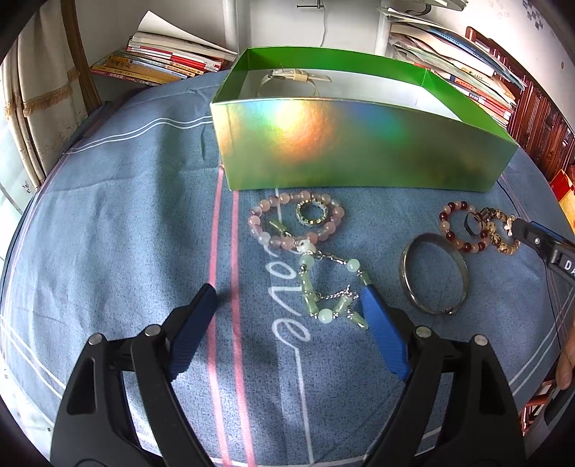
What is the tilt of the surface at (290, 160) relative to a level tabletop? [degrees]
90
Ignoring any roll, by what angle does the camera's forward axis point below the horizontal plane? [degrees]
58
